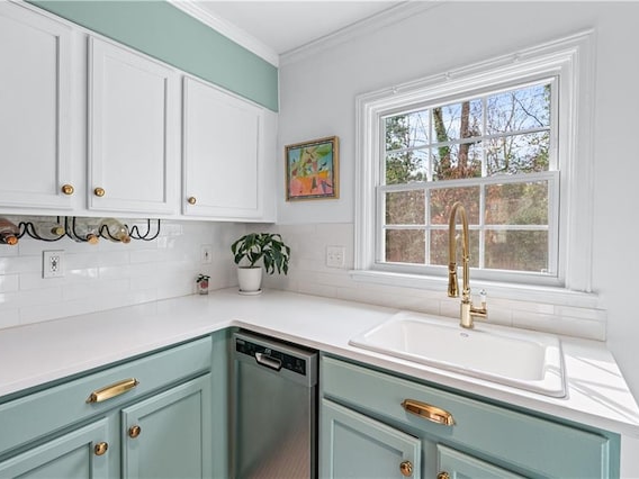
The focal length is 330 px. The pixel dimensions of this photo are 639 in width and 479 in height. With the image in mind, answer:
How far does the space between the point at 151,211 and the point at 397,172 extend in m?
1.28

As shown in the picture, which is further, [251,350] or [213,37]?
[213,37]

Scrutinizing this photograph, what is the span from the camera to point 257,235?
2.00 metres

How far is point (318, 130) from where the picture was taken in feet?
6.56

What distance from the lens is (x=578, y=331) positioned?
50.8 inches

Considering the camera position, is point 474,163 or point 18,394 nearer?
point 18,394

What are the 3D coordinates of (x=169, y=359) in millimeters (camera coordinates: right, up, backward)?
(-570, -454, -1216)

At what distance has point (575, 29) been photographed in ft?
4.26

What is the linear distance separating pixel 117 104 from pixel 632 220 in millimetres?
2029

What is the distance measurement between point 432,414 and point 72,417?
3.55 feet

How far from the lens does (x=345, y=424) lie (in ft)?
3.84

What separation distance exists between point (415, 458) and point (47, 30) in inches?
75.3

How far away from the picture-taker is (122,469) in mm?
1094

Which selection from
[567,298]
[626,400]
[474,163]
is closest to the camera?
[626,400]

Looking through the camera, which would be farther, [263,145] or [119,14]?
[263,145]

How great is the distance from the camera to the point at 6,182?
3.44 feet

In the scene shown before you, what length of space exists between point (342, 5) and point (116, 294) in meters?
1.86

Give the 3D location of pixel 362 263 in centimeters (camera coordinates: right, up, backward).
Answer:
(24, -14, -185)

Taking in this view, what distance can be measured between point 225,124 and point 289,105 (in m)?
0.51

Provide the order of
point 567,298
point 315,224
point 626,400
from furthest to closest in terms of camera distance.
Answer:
point 315,224
point 567,298
point 626,400

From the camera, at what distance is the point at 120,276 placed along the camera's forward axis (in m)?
1.63

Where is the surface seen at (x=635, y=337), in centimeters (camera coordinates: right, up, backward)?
(114, -36, -121)

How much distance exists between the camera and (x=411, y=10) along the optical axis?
1639 millimetres
